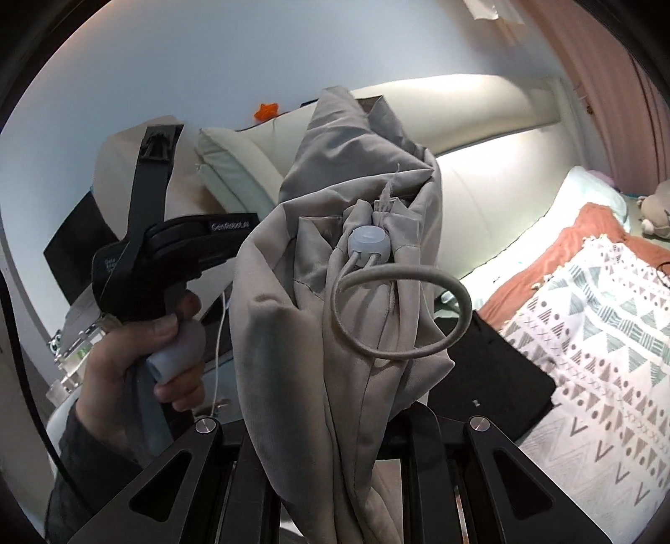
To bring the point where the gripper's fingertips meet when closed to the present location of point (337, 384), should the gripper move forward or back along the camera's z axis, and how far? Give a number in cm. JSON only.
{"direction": "back", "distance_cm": 5.7}

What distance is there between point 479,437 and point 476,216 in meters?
0.758

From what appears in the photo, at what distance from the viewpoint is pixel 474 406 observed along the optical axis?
12.80 inches

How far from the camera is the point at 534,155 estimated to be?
72.2 cm

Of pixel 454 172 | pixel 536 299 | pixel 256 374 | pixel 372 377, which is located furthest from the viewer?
pixel 454 172

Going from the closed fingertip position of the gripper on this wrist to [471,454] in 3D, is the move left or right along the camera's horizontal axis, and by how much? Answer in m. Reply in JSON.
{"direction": "right", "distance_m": 0.037}

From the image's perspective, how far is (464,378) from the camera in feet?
1.214

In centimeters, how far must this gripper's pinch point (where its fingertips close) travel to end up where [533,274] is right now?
65.5

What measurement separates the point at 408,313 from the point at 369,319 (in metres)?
0.013

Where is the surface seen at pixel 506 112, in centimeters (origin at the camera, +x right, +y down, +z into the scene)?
(64.6, -68.3, 66.3)

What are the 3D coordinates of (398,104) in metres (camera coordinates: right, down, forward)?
(0.167, -0.515, 0.574)

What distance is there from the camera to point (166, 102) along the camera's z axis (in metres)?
0.467

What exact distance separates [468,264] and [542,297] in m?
0.255

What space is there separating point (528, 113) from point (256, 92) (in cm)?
109.2

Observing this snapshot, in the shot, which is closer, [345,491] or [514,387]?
[345,491]

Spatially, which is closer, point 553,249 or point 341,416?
point 341,416

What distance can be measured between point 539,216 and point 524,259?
0.340 metres

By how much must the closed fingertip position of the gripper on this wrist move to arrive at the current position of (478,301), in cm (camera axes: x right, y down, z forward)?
(35.4, -0.6, 46.1)

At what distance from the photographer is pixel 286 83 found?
0.549 m

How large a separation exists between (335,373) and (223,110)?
0.767 metres

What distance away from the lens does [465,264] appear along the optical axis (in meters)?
0.683

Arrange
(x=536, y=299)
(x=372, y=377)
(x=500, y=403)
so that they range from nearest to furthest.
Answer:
1. (x=372, y=377)
2. (x=500, y=403)
3. (x=536, y=299)

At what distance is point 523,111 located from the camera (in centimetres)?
68.4

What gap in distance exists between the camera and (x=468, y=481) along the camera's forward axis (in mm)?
52

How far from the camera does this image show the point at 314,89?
0.573m

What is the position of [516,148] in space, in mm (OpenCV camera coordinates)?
(662, -525, 692)

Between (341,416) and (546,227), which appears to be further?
(546,227)
